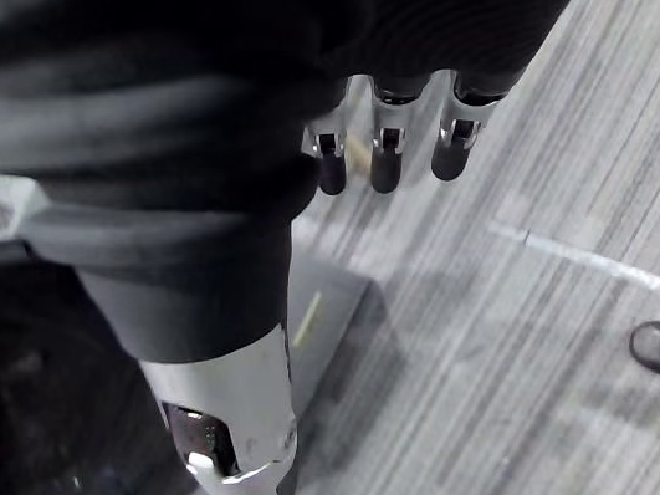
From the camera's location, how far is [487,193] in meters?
0.655

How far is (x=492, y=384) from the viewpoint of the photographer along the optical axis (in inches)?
22.39

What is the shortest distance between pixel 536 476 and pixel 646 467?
0.135m

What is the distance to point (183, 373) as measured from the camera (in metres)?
0.063

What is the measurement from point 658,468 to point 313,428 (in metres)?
0.535

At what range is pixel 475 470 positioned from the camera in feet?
1.801

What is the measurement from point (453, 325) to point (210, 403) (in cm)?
61.5

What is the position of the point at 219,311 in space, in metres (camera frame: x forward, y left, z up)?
(0.059, 0.018, -0.010)

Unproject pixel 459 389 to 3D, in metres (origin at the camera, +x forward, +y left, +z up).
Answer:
(0.594, -0.212, -0.234)

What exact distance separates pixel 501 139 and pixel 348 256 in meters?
0.358

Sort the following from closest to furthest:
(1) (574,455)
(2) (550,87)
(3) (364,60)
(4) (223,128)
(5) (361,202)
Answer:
1. (4) (223,128)
2. (3) (364,60)
3. (1) (574,455)
4. (2) (550,87)
5. (5) (361,202)

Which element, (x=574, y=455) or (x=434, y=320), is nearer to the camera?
(x=574, y=455)

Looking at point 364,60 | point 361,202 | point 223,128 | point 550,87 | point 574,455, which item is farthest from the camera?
point 361,202

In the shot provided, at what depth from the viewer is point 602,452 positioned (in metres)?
0.474

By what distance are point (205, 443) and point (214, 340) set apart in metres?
0.028

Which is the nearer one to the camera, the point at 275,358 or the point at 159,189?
the point at 159,189

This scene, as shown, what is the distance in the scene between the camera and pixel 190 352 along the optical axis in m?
0.061

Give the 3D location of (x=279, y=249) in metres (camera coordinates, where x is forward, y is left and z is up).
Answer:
(0.066, 0.009, 0.000)

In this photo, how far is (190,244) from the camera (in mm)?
52

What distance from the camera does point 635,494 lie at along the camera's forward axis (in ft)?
1.456

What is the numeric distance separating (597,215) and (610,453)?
335mm

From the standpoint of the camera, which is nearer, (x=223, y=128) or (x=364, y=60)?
(x=223, y=128)

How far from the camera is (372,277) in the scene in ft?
2.425
